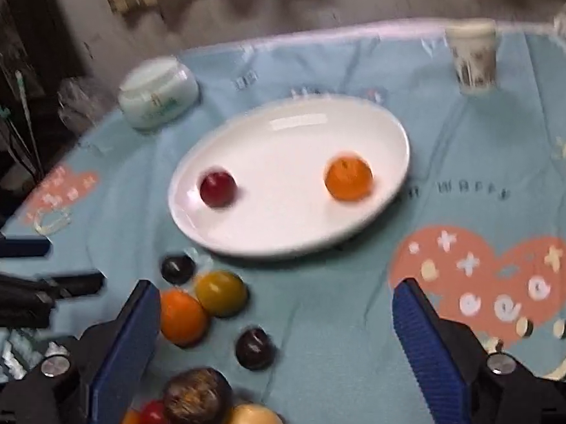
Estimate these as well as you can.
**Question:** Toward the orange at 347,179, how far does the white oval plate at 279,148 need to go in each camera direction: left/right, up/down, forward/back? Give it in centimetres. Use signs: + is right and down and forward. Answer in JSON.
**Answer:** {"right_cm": 6.2, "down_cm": 3.9, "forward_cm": -12.1}

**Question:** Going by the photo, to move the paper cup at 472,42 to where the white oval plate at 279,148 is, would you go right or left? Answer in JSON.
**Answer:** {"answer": "left"}

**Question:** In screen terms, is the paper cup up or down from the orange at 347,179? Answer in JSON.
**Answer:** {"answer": "up"}

